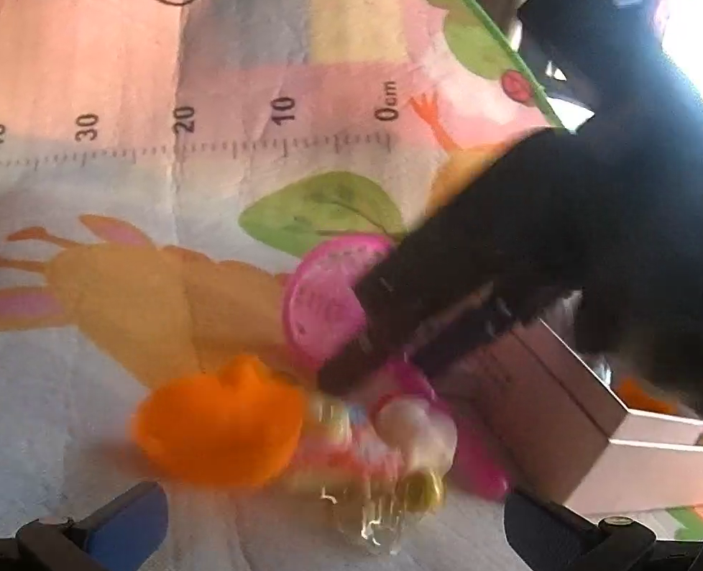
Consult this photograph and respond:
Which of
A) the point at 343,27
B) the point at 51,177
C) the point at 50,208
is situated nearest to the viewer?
the point at 50,208

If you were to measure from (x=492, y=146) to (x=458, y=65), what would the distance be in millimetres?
95

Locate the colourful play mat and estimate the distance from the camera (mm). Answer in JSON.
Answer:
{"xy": [44, 206], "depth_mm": 335}

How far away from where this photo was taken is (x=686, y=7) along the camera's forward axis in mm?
2113

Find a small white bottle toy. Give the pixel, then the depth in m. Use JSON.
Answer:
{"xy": [415, 426], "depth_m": 0.189}

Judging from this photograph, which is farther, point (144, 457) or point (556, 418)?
point (556, 418)

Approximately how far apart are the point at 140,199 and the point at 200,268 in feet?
0.46

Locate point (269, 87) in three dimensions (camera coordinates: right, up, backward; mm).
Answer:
(-80, 199, -507)

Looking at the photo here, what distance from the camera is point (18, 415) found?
0.16 meters

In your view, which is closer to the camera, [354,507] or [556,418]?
[354,507]

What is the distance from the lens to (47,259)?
26.1 centimetres

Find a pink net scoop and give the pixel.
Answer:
[324, 301]

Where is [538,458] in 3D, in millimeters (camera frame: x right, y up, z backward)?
(97, -87, -255)

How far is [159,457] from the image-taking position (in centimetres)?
16.5

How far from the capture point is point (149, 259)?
0.31 meters

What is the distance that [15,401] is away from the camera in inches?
6.47

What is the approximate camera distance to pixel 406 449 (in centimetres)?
18.7

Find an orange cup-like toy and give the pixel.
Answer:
(216, 430)

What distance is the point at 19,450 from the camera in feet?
0.48

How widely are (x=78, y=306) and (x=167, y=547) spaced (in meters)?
0.14

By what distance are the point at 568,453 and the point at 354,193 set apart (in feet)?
1.11

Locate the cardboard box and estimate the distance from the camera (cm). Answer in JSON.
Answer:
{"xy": [584, 430], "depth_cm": 23.2}
